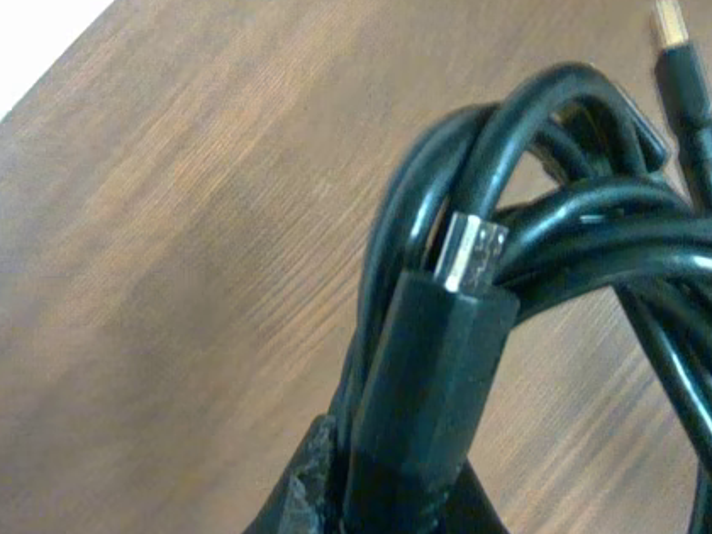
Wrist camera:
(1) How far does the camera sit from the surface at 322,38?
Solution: 35.0 cm
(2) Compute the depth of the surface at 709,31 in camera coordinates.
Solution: 32.6 cm
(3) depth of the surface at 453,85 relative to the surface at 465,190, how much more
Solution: 26.5 cm
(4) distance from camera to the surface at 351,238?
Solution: 31.9 cm
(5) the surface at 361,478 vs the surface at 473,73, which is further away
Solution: the surface at 473,73
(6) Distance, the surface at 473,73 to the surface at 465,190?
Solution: 29.3 cm
